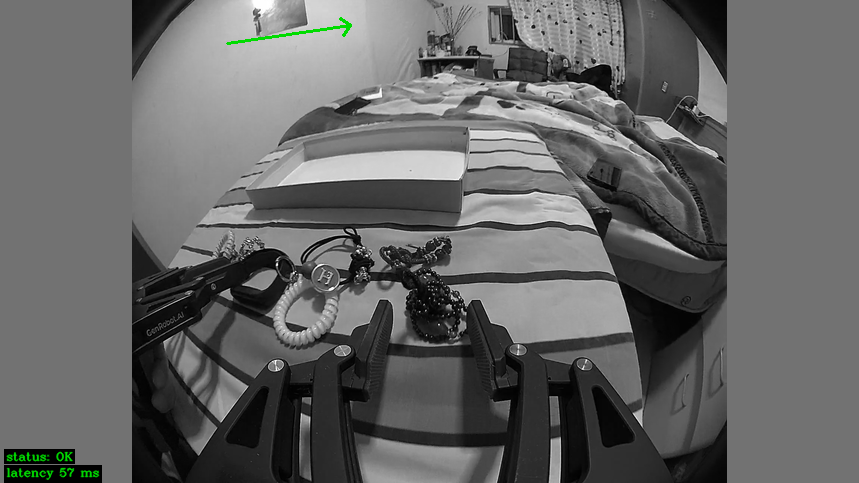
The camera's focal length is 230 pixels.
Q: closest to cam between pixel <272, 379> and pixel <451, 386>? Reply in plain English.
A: Pixel <272, 379> is nearer the lens.
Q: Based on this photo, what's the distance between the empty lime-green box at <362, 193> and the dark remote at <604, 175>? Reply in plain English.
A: Looks like 0.506 metres.
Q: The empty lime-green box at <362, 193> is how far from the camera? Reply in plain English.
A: The empty lime-green box at <362, 193> sits about 0.202 metres away.
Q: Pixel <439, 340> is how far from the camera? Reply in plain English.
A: About 0.123 metres from the camera.
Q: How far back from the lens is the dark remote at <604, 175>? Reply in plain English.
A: It's about 0.380 metres away.
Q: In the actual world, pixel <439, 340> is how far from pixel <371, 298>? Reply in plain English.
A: It's about 0.053 metres.
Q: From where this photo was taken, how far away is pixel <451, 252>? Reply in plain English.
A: Looks like 0.168 metres.
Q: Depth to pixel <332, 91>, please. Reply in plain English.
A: 1.368 metres from the camera.
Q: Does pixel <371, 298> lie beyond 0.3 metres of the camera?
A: no
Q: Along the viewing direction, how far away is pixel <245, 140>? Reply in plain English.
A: 0.996 metres or so.
